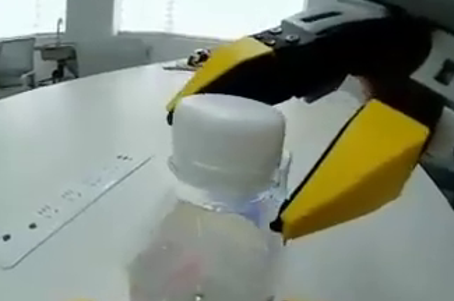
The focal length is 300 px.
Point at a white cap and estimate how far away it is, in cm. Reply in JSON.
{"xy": [228, 137], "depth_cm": 7.0}
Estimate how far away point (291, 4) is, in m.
1.967
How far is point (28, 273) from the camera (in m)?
0.226
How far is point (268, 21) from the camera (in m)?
2.099
